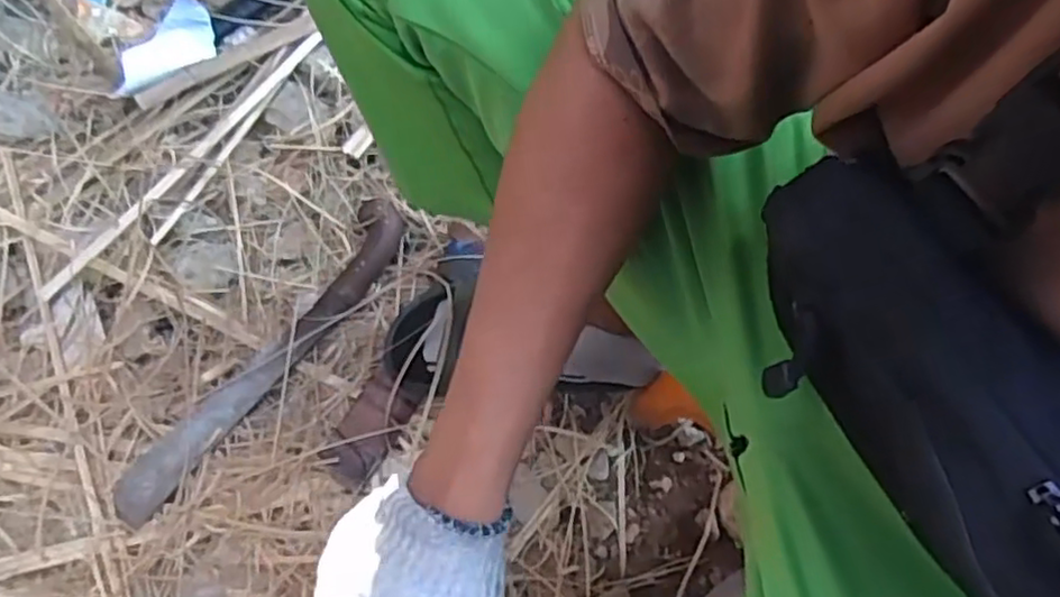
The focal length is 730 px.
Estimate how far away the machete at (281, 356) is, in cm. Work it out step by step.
Edges: (397, 213), (122, 521)
Actual size ≈ 42.0 cm
Apparent size = √((397 − 122)² + (521 − 213)²) = 413 px
Distance = focal length × actual size / apparent size = 730 × 42.0 / 413 = 74.2 cm
